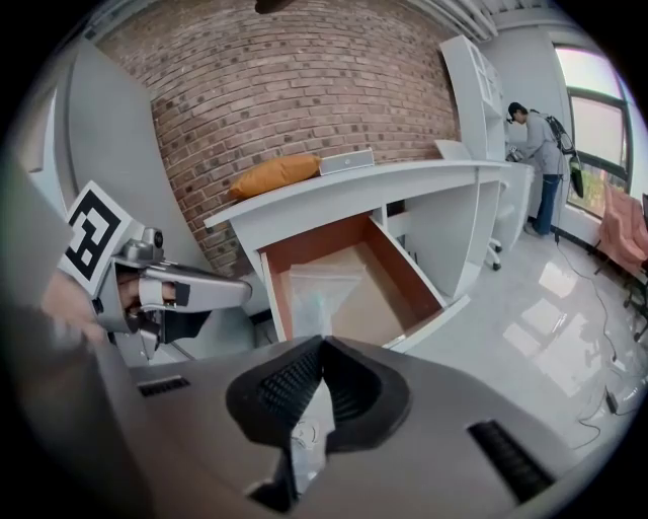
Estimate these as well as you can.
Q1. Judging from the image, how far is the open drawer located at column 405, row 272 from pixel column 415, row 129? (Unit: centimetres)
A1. around 115.9 cm

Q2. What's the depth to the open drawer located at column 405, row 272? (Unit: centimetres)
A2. around 31.7 cm

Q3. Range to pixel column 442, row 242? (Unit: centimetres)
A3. around 69.4 cm

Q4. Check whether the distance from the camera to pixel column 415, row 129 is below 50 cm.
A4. no

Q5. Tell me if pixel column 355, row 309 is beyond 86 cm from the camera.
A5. no

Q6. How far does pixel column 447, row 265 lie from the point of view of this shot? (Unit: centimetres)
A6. around 71.5 cm

